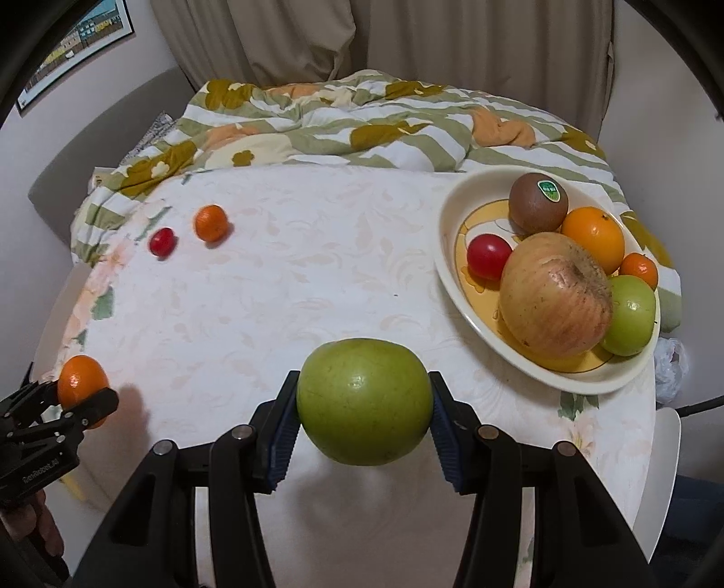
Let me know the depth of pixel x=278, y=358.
6.9 inches
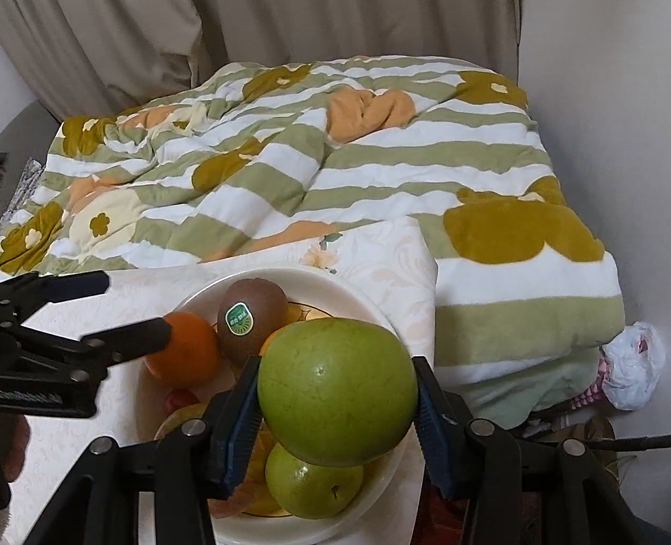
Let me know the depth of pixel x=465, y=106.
26.2 inches
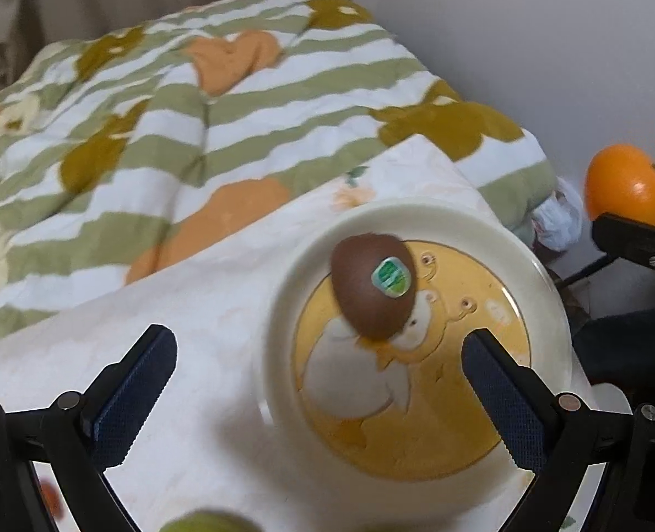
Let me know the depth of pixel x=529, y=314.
8.2 inches
